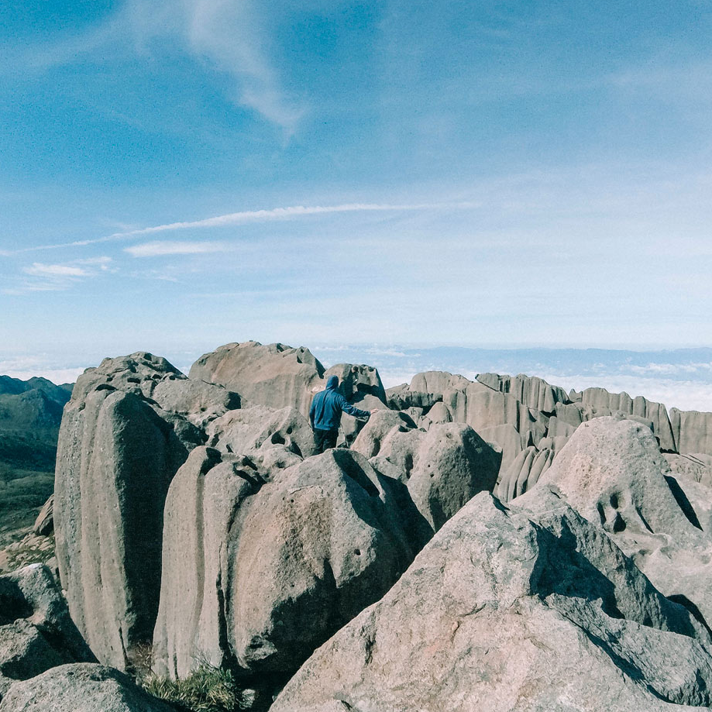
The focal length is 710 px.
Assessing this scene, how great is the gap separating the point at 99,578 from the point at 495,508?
8861 mm

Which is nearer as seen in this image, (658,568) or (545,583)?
(545,583)

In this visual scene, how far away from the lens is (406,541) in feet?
27.9

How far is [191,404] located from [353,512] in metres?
13.4

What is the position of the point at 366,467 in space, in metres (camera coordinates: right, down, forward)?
(0.13, 1.44, 9.22)

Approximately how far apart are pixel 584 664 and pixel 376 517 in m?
3.50

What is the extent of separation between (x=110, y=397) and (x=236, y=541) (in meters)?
5.43

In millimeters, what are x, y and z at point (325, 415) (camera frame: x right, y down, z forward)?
(-594, 1145, 13628)

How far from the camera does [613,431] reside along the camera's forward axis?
893cm

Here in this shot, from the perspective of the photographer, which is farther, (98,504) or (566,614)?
(98,504)

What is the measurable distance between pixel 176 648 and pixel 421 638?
4785 mm

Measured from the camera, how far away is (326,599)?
7.42m

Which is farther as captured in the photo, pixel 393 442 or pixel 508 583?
pixel 393 442

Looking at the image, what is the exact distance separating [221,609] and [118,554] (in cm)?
470

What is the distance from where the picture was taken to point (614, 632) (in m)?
5.63

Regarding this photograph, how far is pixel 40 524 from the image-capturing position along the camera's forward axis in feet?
83.3

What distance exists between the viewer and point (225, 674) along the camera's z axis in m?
7.52

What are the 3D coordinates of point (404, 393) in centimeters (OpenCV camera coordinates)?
(202, 155, 2963)

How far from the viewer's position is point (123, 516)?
12060 millimetres

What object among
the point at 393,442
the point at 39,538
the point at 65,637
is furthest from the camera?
the point at 39,538

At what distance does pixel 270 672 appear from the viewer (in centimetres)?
774

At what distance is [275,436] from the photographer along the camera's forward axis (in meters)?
13.6

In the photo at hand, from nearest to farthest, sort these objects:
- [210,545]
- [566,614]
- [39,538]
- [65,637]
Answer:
1. [566,614]
2. [65,637]
3. [210,545]
4. [39,538]
